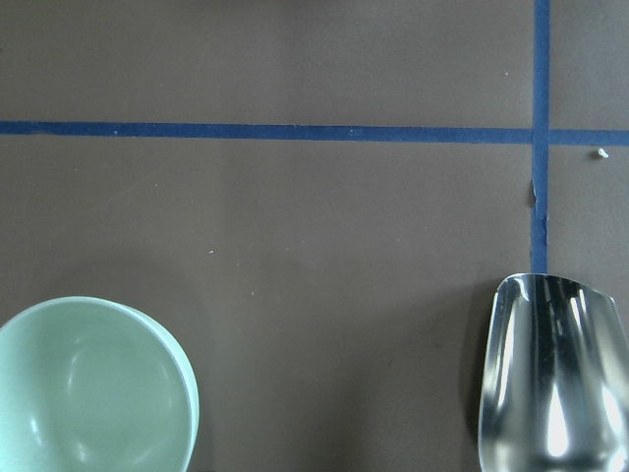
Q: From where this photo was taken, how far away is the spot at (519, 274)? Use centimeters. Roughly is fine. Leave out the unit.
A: 29
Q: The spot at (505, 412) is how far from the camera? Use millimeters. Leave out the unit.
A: 265
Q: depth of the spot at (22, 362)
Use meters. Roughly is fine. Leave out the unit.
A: 0.28
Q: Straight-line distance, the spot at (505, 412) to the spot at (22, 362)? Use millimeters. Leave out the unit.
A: 293
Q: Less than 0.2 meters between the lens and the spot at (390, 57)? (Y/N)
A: N
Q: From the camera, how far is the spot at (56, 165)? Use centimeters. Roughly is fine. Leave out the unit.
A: 32
